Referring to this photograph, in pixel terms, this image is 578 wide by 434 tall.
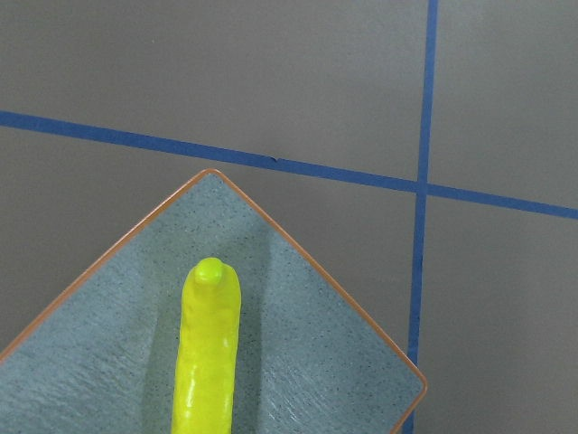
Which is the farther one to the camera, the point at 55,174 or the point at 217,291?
the point at 55,174

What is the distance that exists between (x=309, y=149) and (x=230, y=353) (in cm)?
17.2

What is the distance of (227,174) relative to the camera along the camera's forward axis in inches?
12.51

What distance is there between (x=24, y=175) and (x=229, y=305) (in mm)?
168

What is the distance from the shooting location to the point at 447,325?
36.5cm

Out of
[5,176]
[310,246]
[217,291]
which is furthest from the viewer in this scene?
[310,246]

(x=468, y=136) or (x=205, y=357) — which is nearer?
(x=205, y=357)

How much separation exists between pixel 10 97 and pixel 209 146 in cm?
13.4

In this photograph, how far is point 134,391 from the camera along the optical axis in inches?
9.75

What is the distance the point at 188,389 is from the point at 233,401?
0.04 meters

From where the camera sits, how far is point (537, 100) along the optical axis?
1.364 feet

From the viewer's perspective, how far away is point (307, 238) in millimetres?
333

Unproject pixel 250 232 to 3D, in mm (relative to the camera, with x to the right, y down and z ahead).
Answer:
(-24, 9, 263)

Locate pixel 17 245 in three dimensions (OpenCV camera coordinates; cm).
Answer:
(-17.8, 1.7, 27.5)

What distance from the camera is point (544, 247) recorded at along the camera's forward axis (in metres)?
0.40

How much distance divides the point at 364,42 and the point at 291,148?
0.12 m

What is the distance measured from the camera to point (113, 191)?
0.29 metres

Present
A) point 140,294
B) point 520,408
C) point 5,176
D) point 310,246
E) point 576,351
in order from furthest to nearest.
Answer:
point 576,351
point 520,408
point 310,246
point 5,176
point 140,294

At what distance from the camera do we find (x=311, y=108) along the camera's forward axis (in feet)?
1.12

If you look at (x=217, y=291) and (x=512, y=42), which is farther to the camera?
(x=512, y=42)

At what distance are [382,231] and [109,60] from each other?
0.811ft

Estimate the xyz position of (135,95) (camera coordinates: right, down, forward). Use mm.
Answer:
(-111, -89, 303)

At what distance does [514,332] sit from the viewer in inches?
15.21
